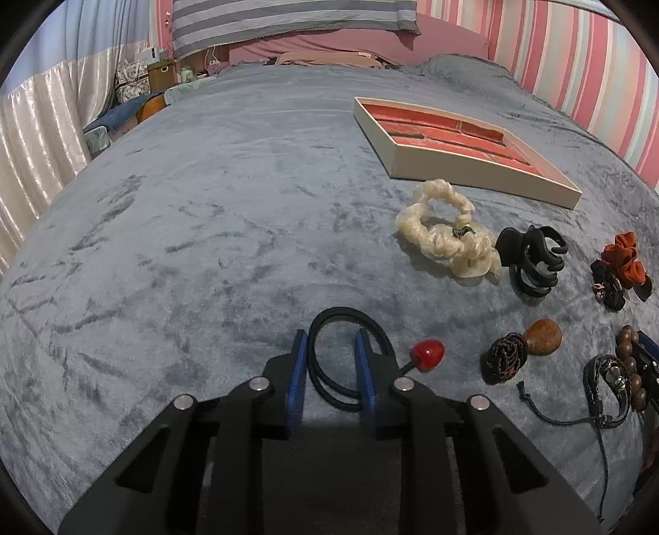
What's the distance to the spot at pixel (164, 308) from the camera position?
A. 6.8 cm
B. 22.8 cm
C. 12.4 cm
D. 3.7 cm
C. 12.4 cm
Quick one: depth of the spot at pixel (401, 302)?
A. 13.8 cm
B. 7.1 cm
A. 13.8 cm
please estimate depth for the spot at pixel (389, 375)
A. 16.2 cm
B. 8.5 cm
B. 8.5 cm
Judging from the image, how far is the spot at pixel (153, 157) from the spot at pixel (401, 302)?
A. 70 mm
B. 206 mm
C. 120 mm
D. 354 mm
D. 354 mm
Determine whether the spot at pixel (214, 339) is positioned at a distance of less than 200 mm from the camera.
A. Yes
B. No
A. Yes
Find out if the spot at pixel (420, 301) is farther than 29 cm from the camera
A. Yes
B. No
B. No
